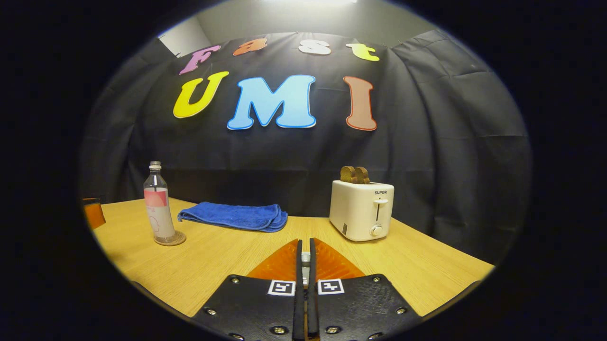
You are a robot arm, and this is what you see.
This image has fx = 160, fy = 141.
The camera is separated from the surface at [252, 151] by 52.8 cm.
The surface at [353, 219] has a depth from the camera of 32.4 cm.
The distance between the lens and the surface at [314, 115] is 53.7 cm.
